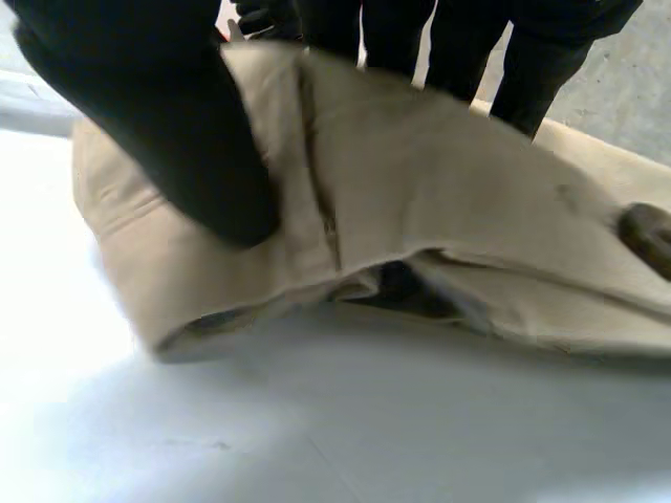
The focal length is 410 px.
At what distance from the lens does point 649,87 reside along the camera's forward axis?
480mm

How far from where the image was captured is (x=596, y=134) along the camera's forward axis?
0.522 meters

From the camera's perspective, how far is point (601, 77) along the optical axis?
515 millimetres

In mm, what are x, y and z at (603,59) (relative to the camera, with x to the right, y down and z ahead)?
(340, -237, 512)

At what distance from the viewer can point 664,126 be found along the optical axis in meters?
0.472

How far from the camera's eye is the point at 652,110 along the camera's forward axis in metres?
0.478

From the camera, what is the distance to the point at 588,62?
524 millimetres

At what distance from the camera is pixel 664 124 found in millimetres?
472

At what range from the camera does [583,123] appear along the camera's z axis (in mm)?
532

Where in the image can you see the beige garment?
(440, 200)
